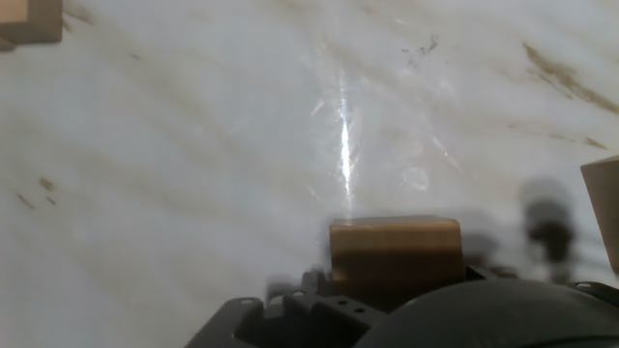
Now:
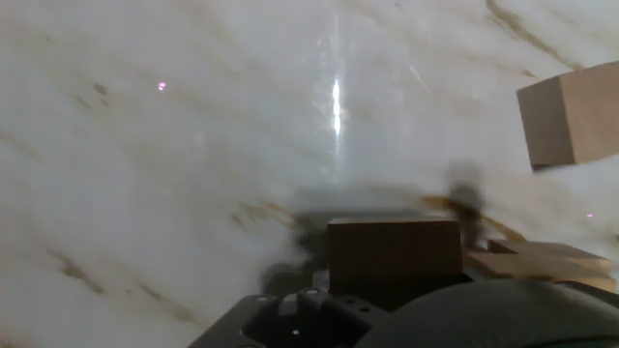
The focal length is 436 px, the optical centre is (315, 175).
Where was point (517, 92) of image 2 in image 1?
[582, 168]
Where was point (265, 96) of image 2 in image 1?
[249, 184]
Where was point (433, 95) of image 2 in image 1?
[466, 174]
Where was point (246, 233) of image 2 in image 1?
out of view
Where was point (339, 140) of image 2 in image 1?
hidden
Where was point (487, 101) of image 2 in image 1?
[540, 180]
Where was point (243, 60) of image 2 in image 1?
[220, 141]
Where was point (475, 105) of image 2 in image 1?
[523, 186]
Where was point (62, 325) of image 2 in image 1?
out of view
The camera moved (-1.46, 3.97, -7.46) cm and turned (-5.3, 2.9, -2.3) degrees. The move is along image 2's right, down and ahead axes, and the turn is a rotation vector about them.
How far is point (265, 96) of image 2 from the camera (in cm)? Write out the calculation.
Match in image 1: (249, 184)
Lens distortion: small
With the camera's turn undone = (249, 184) rotated by (5.3, -2.9, 2.3) degrees = (227, 140)
Disparity in y = 140 - 96 = 44 px
Pixels from centre = 140 - 175 = -35 px
Depth = (focal length * move down - pixels from centre * move ahead) / disparity = (436 * 3.97 - (-35) * (-7.46)) / 44 = (1730.92 - 261.1) / 44 = 1469.82 / 44 = 33.4 cm
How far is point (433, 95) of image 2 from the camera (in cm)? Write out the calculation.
Match in image 1: (466, 174)
Lens distortion: small
With the camera's turn undone = (466, 174) rotated by (5.3, -2.9, 2.3) degrees = (443, 139)
Disparity in y = 139 - 95 = 44 px
Pixels from centre = 139 - 175 = -36 px
Depth = (focal length * move down - pixels from centre * move ahead) / disparity = (436 * 3.97 - (-36) * (-7.46)) / 44 = (1730.92 - 268.56) / 44 = 1462.36 / 44 = 33.2 cm
